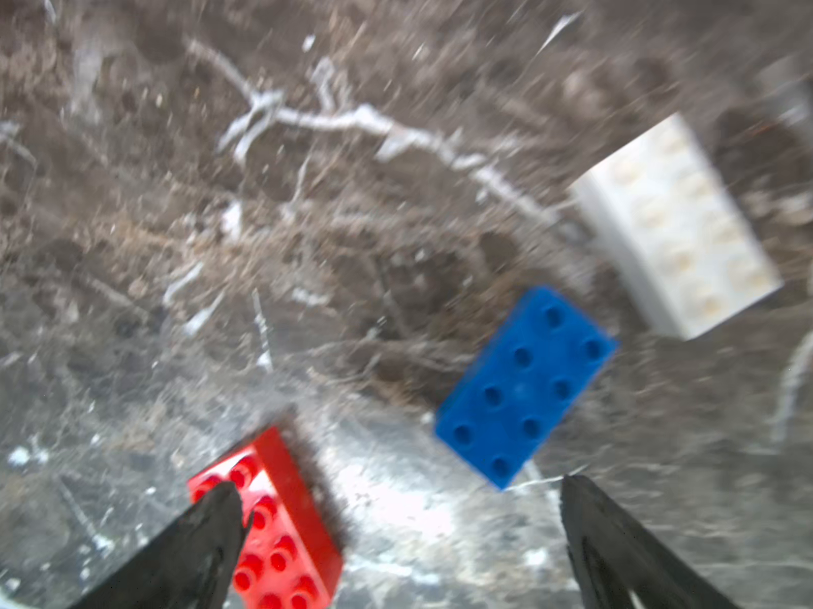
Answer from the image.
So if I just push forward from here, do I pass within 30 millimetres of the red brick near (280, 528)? no
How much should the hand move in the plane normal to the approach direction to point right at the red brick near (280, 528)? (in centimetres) The in-plane displacement from the gripper axis to the red brick near (280, 528) amounts to 4.6 centimetres to the left and 4.0 centimetres down.
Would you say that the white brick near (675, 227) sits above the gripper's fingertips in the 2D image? Yes.
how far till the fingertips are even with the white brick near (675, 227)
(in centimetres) The axial distance from the jaws to the white brick near (675, 227) is 5.0 centimetres.
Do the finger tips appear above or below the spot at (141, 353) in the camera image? In the camera image, the finger tips are below the spot at (141, 353).
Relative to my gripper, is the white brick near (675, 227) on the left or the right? The white brick near (675, 227) is positioned to the gripper's right.
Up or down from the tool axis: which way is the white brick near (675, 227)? In the gripper frame, the vertical direction toward the white brick near (675, 227) is up.
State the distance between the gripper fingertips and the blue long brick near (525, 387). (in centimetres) The Euclidean distance from the gripper fingertips to the blue long brick near (525, 387) is 5.3 centimetres.
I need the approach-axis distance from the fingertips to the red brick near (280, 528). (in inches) The fingertips would draw even with the red brick near (280, 528) after a forward move of 0.6 inches.
